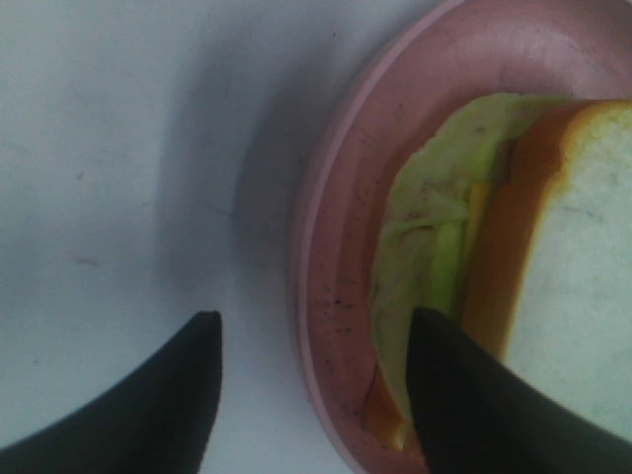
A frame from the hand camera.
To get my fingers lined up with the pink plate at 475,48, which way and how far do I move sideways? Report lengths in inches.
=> right 2.3 in
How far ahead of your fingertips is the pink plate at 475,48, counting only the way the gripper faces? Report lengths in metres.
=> about 0.087 m
